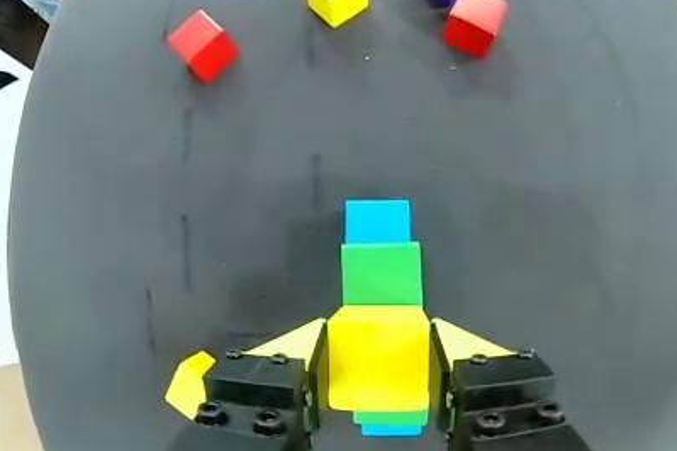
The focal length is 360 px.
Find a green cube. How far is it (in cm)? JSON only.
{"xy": [382, 273], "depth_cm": 13.4}
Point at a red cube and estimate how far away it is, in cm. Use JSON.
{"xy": [201, 41], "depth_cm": 18.5}
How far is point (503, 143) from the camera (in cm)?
20.6
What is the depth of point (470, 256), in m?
0.193
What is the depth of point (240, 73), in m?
0.213
